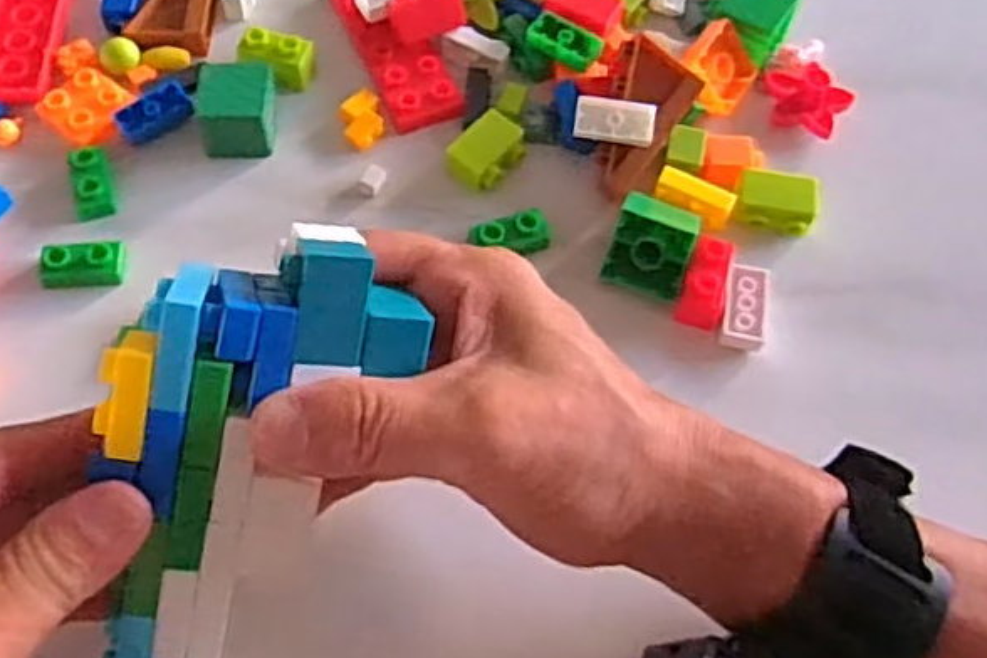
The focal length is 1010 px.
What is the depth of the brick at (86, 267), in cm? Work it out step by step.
Edges: (36, 268), (125, 263)
Real size ≈ 3.5 cm
Size in pixels = √((125 − 36)² + (268 − 263)²) = 89 px
Distance = focal length × real size ÷ size in pixels = 1010 × 3.5 ÷ 89 = 39.7 cm
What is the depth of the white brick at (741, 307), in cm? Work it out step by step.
Edges: (753, 265), (739, 349)
Real size ≈ 3.3 cm
Size in pixels = √((753 − 739)² + (349 − 265)²) = 85 px
Distance = focal length × real size ÷ size in pixels = 1010 × 3.3 ÷ 85 = 39.2 cm
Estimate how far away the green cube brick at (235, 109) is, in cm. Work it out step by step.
Edges: (235, 60), (235, 158)
Real size ≈ 4.2 cm
Size in pixels = 158 − 60 = 98 px
Distance = focal length × real size ÷ size in pixels = 1010 × 4.2 ÷ 98 = 43.3 cm
